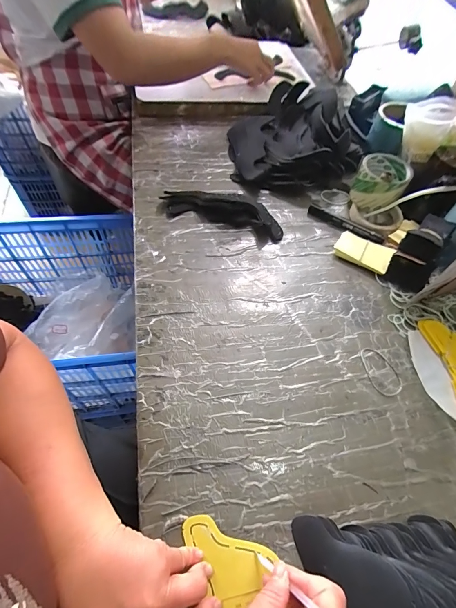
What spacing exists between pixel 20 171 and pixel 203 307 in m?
1.25

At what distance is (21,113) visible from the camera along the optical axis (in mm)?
1113

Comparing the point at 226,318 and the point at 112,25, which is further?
the point at 112,25

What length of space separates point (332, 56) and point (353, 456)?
849mm

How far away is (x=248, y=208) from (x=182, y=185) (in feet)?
0.48

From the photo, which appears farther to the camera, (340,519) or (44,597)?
(340,519)

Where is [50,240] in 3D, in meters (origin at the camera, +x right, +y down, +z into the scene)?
(-0.454, -0.155, 0.835)

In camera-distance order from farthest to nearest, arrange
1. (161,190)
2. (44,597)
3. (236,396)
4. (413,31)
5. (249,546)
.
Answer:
(413,31) → (161,190) → (236,396) → (249,546) → (44,597)

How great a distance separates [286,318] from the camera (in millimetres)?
456

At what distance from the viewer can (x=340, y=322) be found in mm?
459

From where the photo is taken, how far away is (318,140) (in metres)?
0.63

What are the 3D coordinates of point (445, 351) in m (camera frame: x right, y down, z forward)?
(0.305, 0.069, 0.427)

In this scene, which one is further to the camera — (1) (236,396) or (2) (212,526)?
(1) (236,396)

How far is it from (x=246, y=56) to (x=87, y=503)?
2.826 ft

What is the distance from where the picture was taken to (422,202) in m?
0.57

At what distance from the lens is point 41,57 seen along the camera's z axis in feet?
2.39

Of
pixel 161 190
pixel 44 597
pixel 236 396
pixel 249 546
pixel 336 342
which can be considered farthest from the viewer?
pixel 161 190

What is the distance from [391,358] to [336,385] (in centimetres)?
9.8

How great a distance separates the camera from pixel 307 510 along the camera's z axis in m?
0.31

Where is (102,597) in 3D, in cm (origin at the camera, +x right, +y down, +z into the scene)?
(-9.1, 21.4, 21.1)

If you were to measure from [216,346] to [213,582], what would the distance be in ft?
0.82

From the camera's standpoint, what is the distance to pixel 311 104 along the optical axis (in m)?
0.67

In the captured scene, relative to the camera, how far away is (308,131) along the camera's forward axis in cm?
65.2
